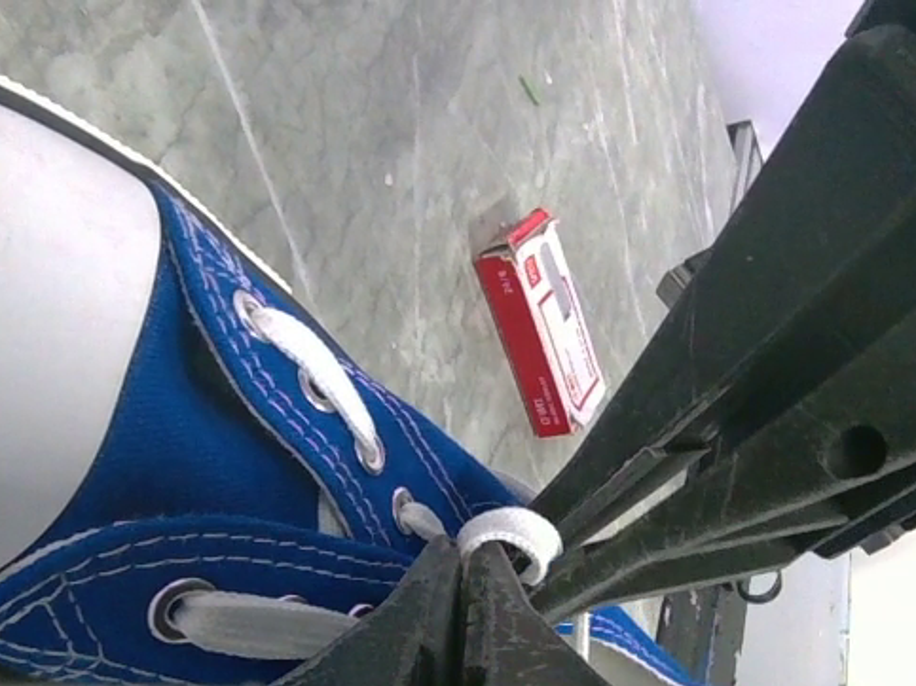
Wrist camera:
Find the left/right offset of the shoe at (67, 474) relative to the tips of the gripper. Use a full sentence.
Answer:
For the fingers to line up with the shoe at (67, 474), the hand should shift 47 mm to the left.
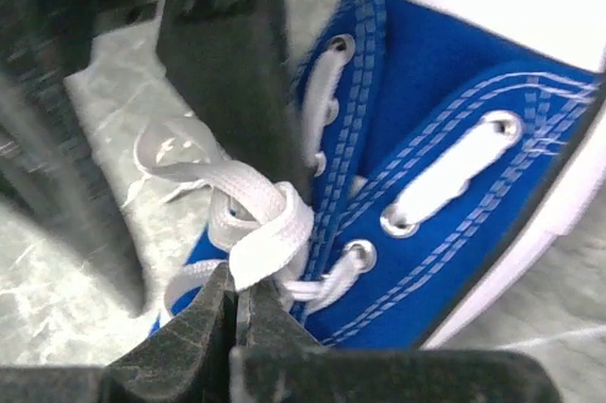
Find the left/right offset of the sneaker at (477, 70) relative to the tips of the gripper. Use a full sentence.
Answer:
For the fingers to line up with the sneaker at (477, 70), the hand should shift 58 mm to the right.
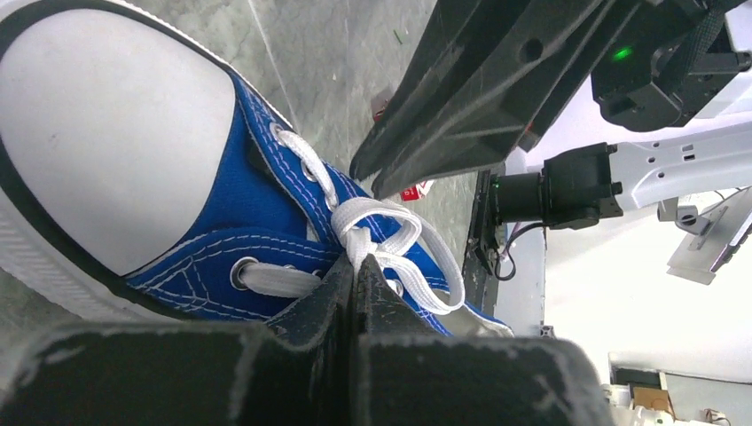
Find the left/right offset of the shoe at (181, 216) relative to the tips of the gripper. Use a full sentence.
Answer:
For the fingers to line up with the shoe at (181, 216), the hand should shift 42 mm to the left.
